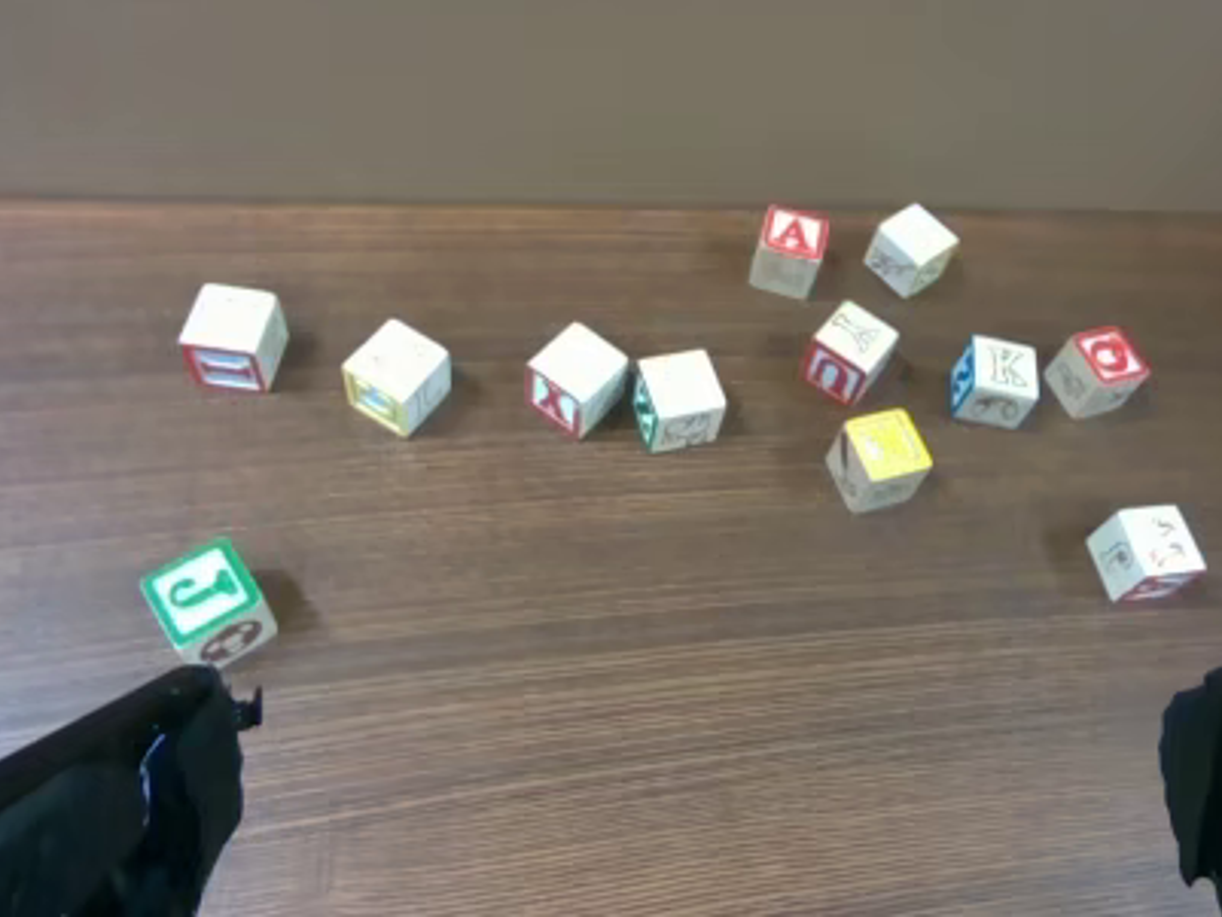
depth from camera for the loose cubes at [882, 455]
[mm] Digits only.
406

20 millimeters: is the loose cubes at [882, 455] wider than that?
yes

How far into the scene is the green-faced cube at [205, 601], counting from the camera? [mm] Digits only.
327

